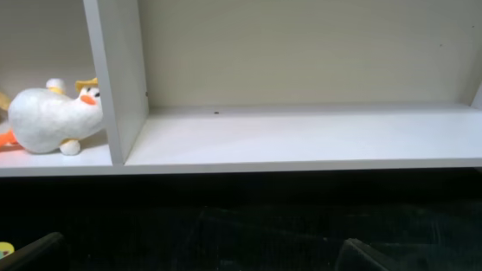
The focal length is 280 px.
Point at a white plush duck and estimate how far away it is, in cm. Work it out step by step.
Position in the image: (54, 120)
Edge pixels: (34, 89), (35, 153)
Apparent span = sqrt((35 - 34)**2 + (153 - 89)**2) = 64 px
True span ~ 7.5 cm
Depth = focal length * true span / apparent span = 280 * 7.5 / 64 = 32.8 cm
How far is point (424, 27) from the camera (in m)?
0.430
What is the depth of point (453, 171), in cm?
42.1
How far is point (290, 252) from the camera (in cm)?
30.7
